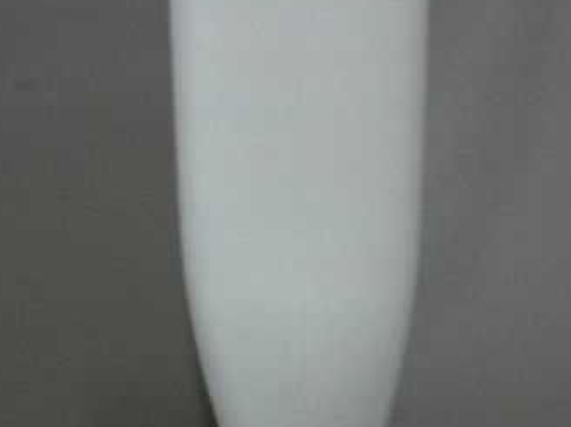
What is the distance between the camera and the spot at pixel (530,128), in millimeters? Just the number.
268

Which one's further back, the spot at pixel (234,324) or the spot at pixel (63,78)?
spot at pixel (63,78)

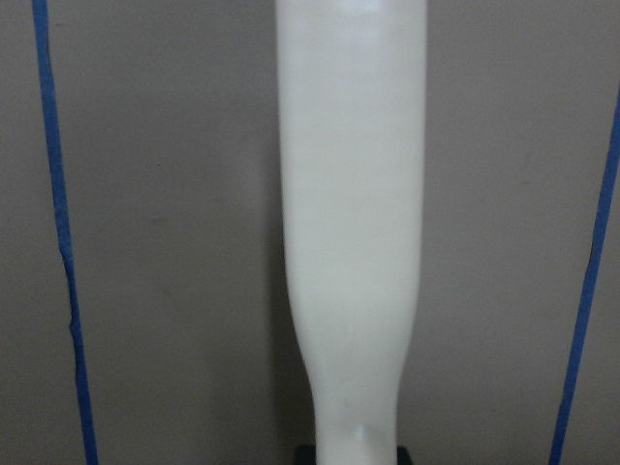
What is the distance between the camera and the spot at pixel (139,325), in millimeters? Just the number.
355

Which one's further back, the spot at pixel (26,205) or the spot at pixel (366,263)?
spot at pixel (26,205)

